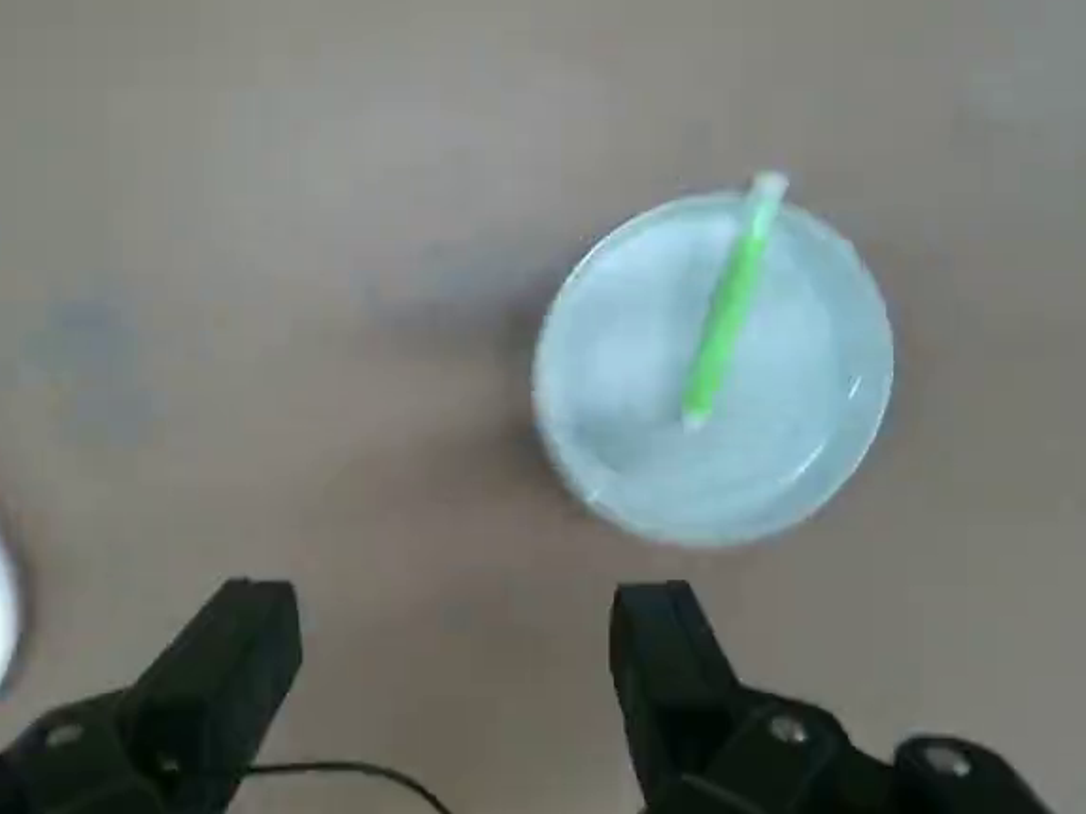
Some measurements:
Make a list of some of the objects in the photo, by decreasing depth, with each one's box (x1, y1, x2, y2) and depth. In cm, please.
1. white round plate: [533, 193, 893, 546], 39.3 cm
2. green marker: [682, 172, 788, 427], 37.2 cm

